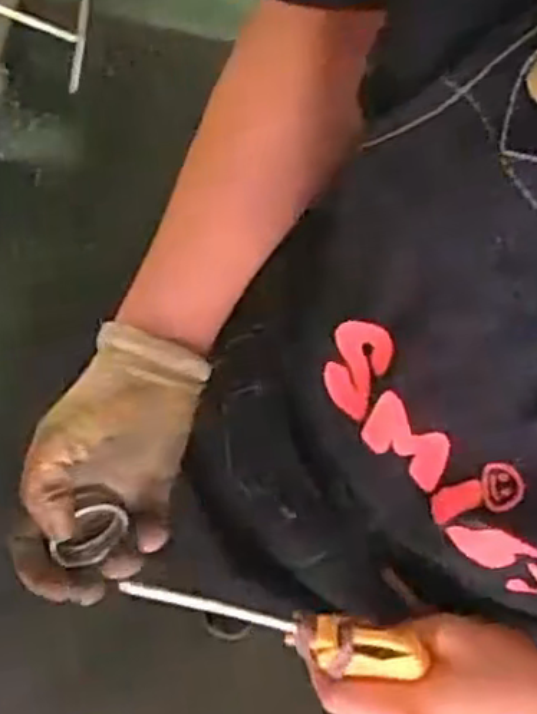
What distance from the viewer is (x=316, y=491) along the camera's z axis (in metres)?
0.556

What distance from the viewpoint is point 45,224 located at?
146.1 centimetres

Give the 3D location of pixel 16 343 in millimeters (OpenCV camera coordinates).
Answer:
(-422, -24, 1491)

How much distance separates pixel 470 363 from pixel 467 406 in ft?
0.081

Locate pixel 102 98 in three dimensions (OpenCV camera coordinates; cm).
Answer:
(-27.9, -43.7, 149.3)

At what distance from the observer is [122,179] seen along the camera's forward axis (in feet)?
4.912

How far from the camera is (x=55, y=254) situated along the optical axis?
148.5cm

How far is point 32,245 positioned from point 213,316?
104.0 centimetres

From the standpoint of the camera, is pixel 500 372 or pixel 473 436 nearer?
pixel 500 372

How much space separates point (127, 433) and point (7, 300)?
1.076 metres

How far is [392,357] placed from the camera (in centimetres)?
41.1

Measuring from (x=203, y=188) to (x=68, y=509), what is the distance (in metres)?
0.182

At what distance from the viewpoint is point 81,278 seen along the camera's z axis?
1517mm

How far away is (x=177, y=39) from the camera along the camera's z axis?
5.160ft

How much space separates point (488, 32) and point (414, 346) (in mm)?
155

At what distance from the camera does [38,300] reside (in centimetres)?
149.3

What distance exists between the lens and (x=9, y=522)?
1.478 metres

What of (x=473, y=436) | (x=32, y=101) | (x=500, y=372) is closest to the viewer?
(x=500, y=372)

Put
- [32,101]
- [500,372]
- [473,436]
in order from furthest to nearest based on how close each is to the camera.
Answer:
1. [32,101]
2. [473,436]
3. [500,372]

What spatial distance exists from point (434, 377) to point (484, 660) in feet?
0.536

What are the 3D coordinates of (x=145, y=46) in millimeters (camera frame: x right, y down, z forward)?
(-213, -541, 1545)
